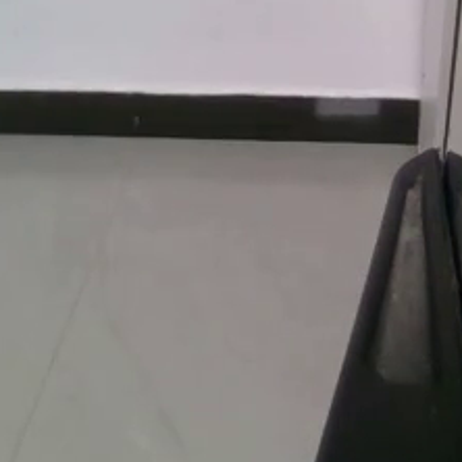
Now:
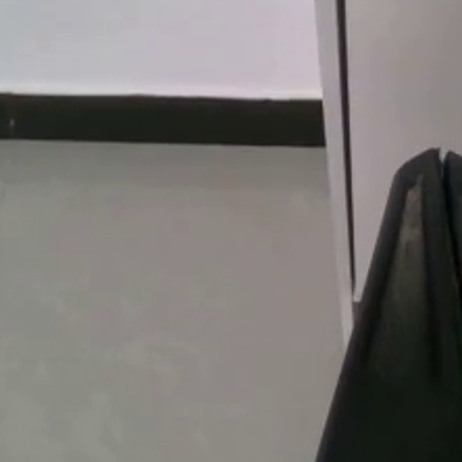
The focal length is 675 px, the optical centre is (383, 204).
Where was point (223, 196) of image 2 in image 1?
[312, 177]
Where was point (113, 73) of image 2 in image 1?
[230, 76]
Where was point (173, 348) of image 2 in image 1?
[282, 283]
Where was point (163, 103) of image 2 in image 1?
[266, 102]
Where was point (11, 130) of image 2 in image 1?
[138, 127]
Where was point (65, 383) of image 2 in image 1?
[196, 308]
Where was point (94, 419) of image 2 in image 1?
[222, 333]
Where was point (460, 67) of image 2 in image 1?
out of view
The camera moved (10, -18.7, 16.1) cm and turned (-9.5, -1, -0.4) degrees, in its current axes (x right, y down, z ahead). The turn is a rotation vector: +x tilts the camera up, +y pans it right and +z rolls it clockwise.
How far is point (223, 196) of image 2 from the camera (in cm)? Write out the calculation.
In image 1: (312, 177)
Lens distortion: small
Without the rotation = (312, 177) rotated by (9.5, 1, 0.4) degrees = (323, 63)
Disparity in y = 63 - 196 = -133 px
Pixels from centre = 63 - 204 = -141 px
Depth = (focal length × move down - pixels from centre × move ahead) / disparity = (675 × (-18.7) - (-141) × 16.1) / (-133) = (-12622.5 - (-2270.1)) / (-133) = -10352.4 / (-133) = 77.8 cm
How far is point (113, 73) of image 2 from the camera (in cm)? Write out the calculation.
In image 1: (230, 76)
Lens distortion: small
Without the rotation = (230, 76) rotated by (9.5, 1, 0.4) degrees = (237, -45)
Disparity in x = 237 - 113 = 124 px
Pixels from centre = 237 - 383 = -146 px
Depth = (focal length × move right - pixels from centre × move ahead) / disparity = (675 × 10 - (-146) × 16.1) / 124 = (6750 - (-2350.6)) / 124 = 9100.6 / 124 = 73.4 cm
